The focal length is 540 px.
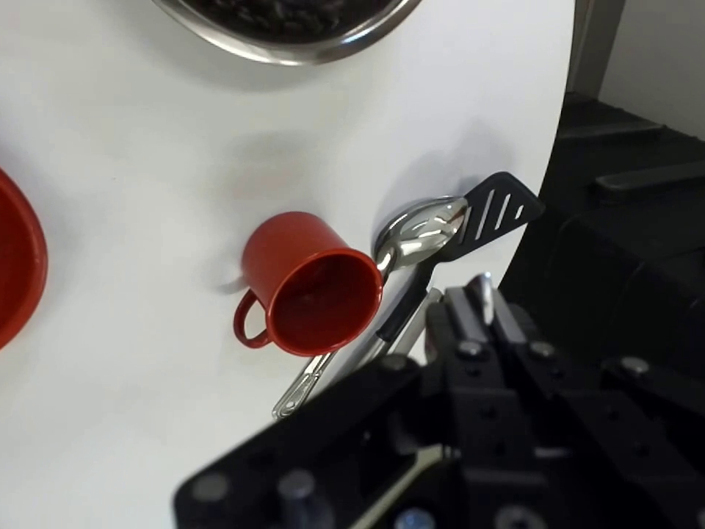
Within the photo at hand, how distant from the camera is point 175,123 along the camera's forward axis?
0.355 m

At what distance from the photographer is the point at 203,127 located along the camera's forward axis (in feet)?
1.193

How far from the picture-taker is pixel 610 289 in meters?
0.639

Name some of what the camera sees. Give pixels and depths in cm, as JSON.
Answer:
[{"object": "red cup", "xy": [322, 300], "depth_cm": 41.4}, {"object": "slotted spatula", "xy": [496, 212], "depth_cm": 45.1}, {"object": "silver spoon", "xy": [483, 292], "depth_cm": 16.3}]

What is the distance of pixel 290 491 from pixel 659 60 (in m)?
1.349

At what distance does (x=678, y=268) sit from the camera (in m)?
0.611

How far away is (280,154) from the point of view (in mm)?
396

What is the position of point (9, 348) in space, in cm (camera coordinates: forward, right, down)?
(38.1, -23.6, 5.8)

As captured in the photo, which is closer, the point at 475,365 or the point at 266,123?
the point at 475,365

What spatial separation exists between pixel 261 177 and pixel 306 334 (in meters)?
0.120

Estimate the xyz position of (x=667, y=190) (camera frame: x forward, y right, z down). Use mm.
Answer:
(790, 472, -110)

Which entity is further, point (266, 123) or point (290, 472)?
point (266, 123)

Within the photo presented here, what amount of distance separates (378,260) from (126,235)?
7.65 inches

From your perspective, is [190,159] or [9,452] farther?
[9,452]

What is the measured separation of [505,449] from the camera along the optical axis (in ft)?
0.289

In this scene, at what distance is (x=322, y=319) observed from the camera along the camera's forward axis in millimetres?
404

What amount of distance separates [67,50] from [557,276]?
1.951 ft

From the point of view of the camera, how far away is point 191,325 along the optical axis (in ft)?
1.419
